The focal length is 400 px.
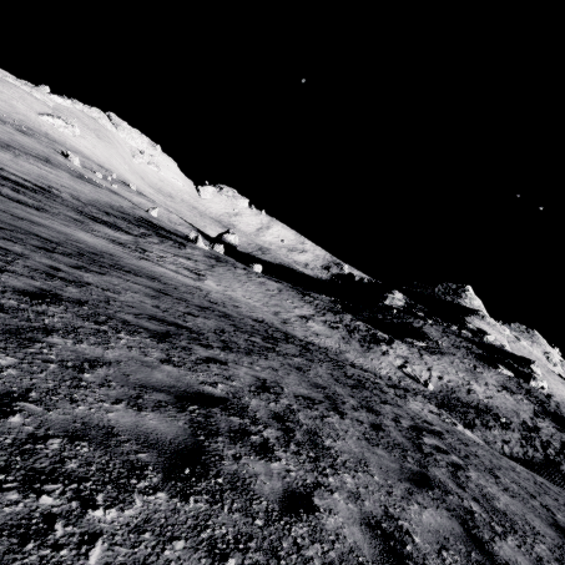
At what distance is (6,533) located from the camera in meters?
1.99

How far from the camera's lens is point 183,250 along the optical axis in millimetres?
31276

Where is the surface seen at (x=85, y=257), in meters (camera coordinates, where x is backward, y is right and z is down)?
(-12.12, -5.98, -0.75)

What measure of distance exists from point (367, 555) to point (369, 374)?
57.8 ft

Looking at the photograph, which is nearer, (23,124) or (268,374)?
(268,374)

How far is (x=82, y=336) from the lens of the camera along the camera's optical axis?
5.35 meters

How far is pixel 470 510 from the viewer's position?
648cm

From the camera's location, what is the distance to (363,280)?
244 ft

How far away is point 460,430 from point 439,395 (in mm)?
9107

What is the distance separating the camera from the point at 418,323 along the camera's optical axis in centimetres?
5337

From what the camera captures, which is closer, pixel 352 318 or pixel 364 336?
pixel 364 336

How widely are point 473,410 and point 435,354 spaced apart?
14550mm

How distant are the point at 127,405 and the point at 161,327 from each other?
4.25 metres

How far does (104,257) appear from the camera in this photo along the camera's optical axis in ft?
46.2

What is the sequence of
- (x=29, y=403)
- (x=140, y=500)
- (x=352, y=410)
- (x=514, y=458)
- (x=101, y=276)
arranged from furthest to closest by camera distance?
(x=514, y=458) → (x=101, y=276) → (x=352, y=410) → (x=29, y=403) → (x=140, y=500)

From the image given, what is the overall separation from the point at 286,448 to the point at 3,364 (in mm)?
3264

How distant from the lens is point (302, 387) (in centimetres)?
940

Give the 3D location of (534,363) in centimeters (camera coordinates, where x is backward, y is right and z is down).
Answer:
(-5088, 3199, 1030)

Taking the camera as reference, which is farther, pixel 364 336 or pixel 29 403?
pixel 364 336

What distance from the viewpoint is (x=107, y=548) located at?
2209 millimetres

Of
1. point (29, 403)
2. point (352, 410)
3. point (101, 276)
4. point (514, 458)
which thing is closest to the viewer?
point (29, 403)

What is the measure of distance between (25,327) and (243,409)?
2.96 metres

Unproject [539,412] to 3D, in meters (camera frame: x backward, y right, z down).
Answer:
(-34.61, 22.14, 11.17)
